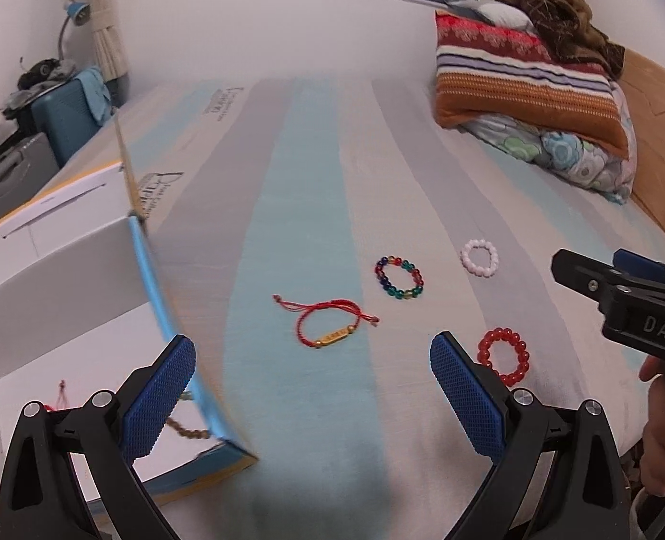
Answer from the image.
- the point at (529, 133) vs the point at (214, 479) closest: the point at (214, 479)
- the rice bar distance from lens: not in view
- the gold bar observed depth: 29.2 cm
